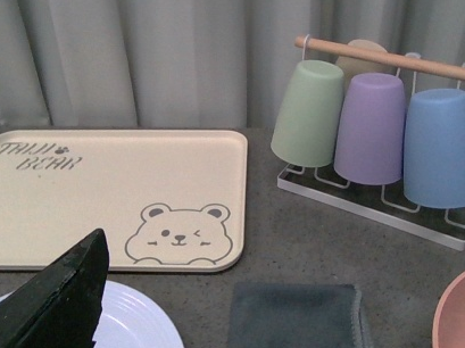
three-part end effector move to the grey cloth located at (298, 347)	right 34mm, down 264mm, forward 160mm
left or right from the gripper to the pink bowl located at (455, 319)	right
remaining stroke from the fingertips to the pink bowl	141mm
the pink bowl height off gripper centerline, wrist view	down 206mm
